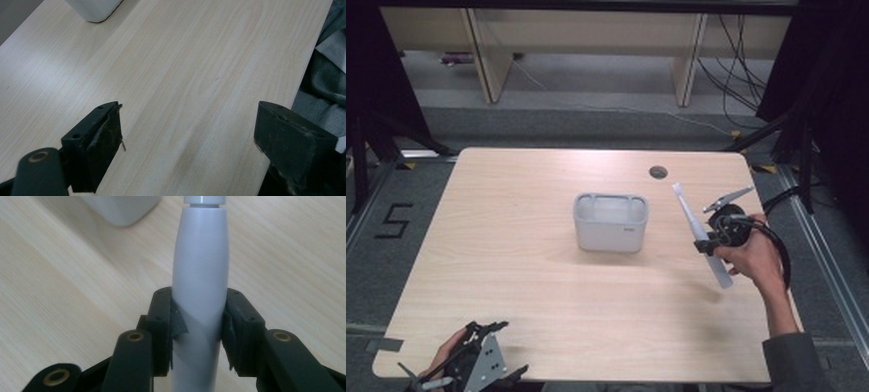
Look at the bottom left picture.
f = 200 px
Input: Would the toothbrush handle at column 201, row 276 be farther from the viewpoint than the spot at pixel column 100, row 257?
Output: No
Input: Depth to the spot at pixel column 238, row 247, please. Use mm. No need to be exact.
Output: Maybe 218 mm.
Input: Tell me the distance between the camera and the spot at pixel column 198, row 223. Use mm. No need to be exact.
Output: That's 77 mm.
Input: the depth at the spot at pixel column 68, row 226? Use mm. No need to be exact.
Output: 224 mm, roughly.
